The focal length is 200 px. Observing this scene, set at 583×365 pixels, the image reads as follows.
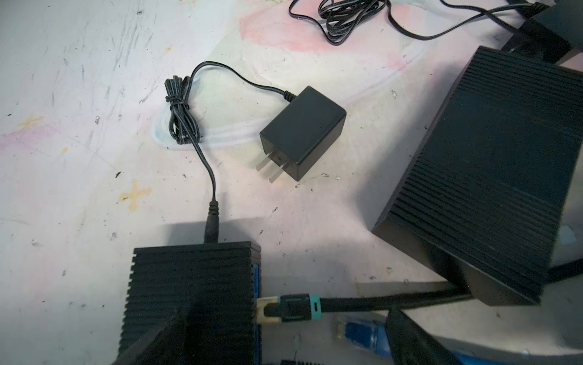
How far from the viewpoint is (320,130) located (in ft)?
0.425

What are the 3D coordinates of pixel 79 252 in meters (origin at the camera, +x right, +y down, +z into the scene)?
(-0.145, 0.034, 0.144)

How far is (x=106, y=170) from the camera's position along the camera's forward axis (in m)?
0.164

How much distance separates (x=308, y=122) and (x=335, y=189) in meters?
0.047

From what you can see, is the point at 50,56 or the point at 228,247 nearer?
the point at 228,247

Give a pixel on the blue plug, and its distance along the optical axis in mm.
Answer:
[356,333], 112 mm

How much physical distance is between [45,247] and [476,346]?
0.283 meters

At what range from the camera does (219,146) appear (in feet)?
0.531

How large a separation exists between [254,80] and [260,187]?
9.8 centimetres

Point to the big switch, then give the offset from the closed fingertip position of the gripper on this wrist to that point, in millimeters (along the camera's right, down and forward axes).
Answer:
(492,176), offset (110, -62, 12)

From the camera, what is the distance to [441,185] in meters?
0.108

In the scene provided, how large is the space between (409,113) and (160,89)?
0.706 feet

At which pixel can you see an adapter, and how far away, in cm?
(303,132), 13.0 cm

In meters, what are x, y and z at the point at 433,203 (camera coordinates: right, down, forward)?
(0.078, 0.002, 0.105)

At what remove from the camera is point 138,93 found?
18.8 cm

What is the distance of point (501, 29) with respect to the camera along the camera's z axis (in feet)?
0.588

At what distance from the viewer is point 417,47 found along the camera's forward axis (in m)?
0.180

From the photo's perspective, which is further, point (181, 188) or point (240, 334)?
point (181, 188)

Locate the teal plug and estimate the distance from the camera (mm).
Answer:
(293, 308), 106 mm

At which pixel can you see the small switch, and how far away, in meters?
[192, 277], 0.105 meters

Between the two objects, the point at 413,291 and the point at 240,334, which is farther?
the point at 413,291

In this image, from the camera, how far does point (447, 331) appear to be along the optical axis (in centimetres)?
11.3
